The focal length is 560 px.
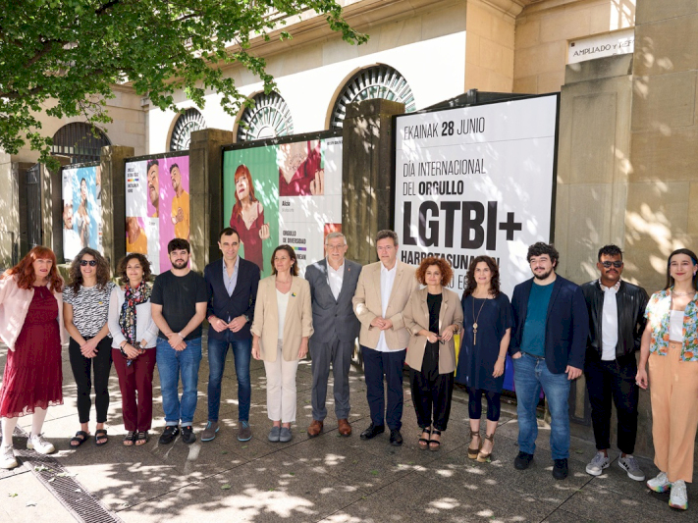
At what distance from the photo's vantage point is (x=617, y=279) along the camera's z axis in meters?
4.90

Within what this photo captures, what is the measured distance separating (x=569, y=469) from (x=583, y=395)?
0.96 metres

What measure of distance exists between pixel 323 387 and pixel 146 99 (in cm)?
2079

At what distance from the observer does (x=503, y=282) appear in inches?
256

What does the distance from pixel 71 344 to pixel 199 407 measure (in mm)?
1742

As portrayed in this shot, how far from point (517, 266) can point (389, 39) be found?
29.1 feet

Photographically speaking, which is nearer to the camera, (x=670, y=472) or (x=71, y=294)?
(x=670, y=472)

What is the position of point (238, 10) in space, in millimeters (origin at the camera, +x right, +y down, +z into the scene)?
(-1665, -3772, 8393)

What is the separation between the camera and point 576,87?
5.73m

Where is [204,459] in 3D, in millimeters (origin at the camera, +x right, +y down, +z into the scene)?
(-1333, 1831, 5161)

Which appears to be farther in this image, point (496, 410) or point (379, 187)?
point (379, 187)

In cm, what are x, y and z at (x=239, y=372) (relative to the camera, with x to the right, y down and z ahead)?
(-113, 114, 573)

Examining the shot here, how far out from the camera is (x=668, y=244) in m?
5.14

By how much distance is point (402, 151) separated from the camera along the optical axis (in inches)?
301

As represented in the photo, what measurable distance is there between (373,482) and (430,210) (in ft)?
12.1

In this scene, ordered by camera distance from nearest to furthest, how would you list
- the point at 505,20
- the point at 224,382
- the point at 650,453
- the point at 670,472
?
the point at 670,472 → the point at 650,453 → the point at 224,382 → the point at 505,20

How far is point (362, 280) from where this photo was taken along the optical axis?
18.5ft

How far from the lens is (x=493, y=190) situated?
21.5 ft

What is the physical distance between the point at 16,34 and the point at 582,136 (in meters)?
6.04

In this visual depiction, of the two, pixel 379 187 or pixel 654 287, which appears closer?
pixel 654 287

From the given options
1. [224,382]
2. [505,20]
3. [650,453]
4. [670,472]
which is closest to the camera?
[670,472]

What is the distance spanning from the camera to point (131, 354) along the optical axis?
5.32 metres

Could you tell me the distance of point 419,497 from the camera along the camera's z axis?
4473mm
